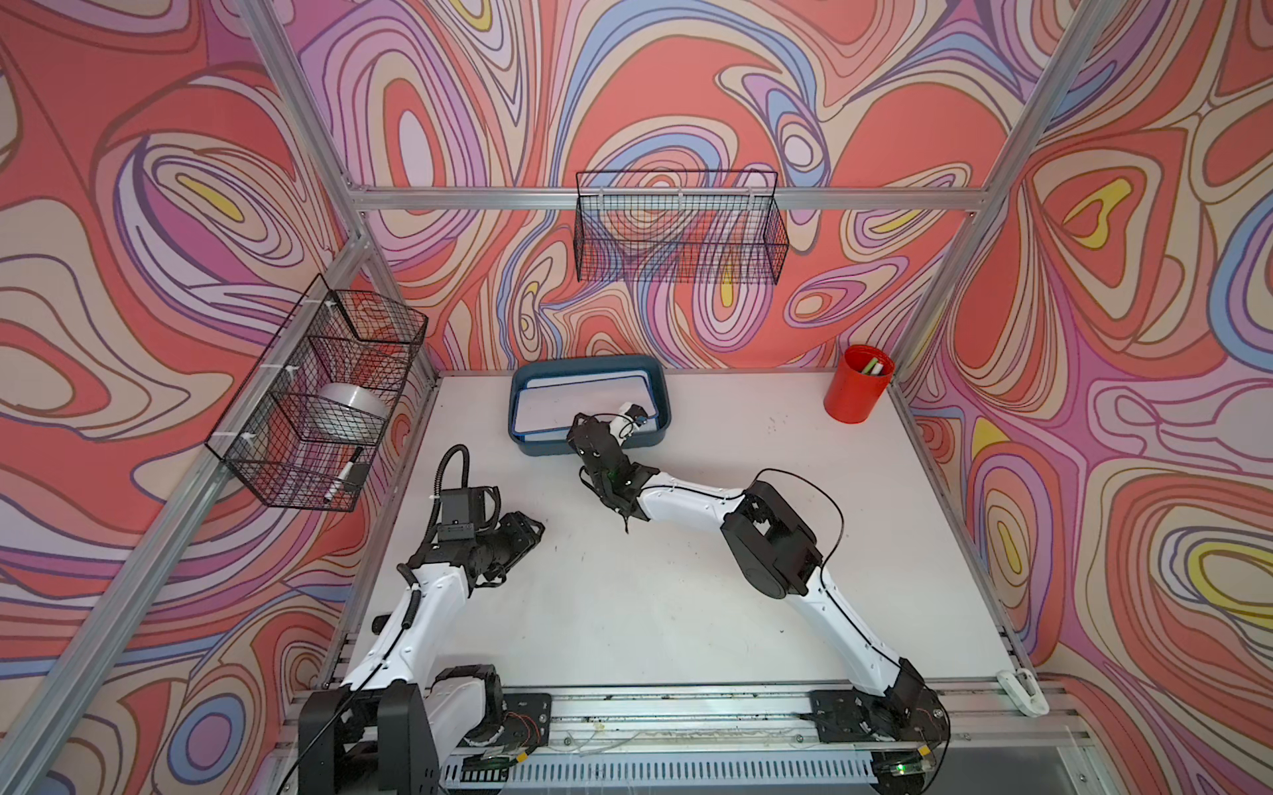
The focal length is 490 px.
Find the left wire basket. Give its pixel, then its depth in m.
(309, 415), 0.716 m
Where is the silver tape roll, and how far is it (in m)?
(363, 410), 0.710 m
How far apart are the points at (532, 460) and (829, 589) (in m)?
0.661
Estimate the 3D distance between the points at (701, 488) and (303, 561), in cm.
67.4
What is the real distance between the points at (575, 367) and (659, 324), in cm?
23.2
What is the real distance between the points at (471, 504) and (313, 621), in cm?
40.6
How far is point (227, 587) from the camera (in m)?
0.658
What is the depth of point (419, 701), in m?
0.421
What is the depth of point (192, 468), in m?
0.602
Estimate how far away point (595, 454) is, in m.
0.756
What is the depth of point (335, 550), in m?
0.896
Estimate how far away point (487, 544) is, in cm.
71.7
